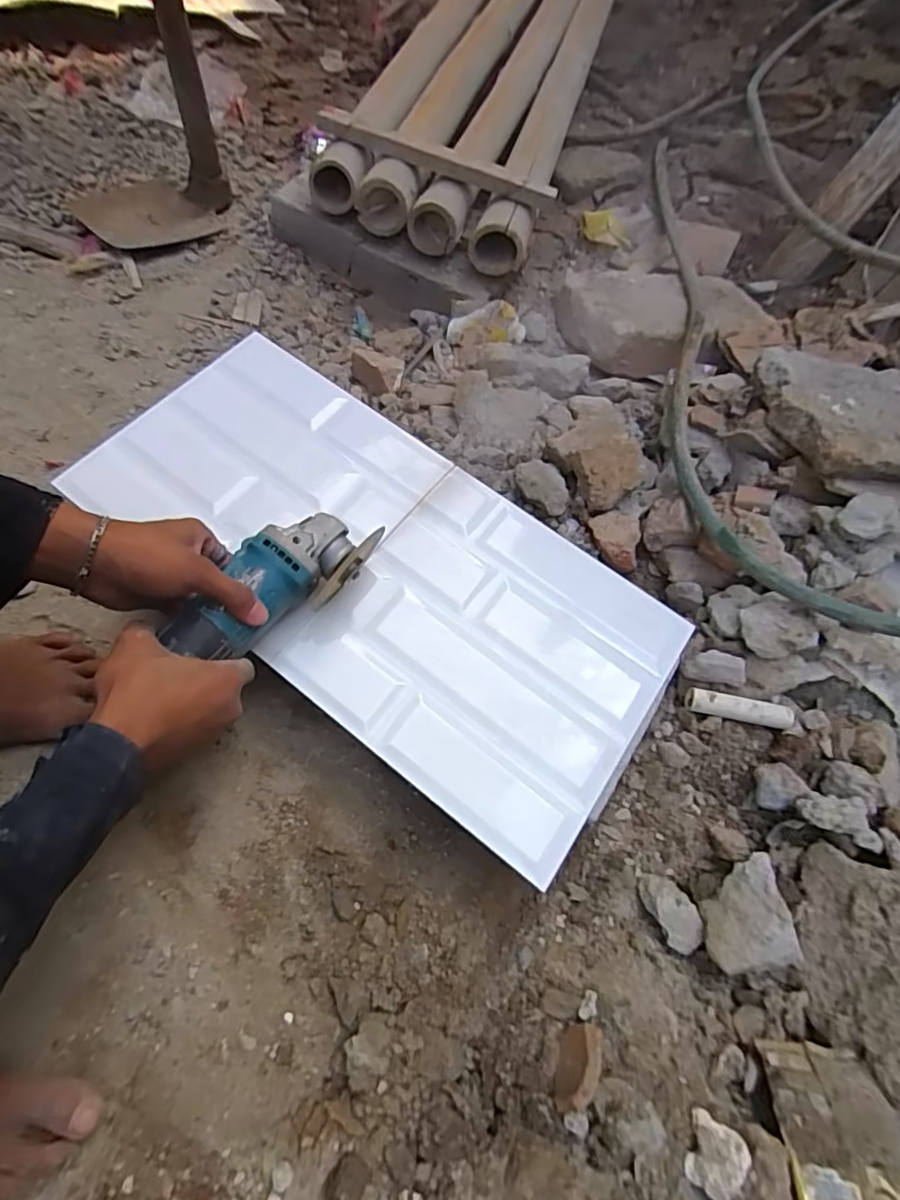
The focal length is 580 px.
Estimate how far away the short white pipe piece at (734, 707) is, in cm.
56.8
